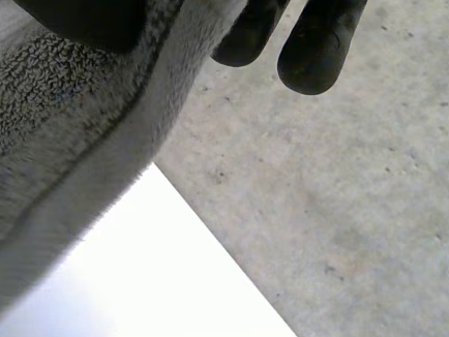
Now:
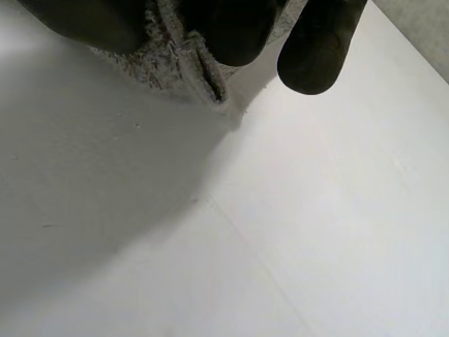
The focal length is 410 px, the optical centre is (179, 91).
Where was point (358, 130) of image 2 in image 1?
out of view
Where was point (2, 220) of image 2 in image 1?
out of view
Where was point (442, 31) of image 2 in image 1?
[261, 255]
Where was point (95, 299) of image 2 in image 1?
out of view
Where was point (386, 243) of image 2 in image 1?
out of view
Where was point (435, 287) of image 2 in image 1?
out of view
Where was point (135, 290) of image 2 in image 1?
out of view
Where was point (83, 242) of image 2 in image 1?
out of view
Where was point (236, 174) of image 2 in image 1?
out of view
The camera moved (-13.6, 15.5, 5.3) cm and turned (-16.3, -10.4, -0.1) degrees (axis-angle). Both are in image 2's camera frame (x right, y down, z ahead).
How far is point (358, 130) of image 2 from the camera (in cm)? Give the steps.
Same point in image 1: out of view, so can't triangulate
Depth by eye: about 30.0 cm
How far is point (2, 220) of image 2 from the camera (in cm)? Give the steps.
Same point in image 1: out of view, so can't triangulate
Depth by eye: about 12.1 cm
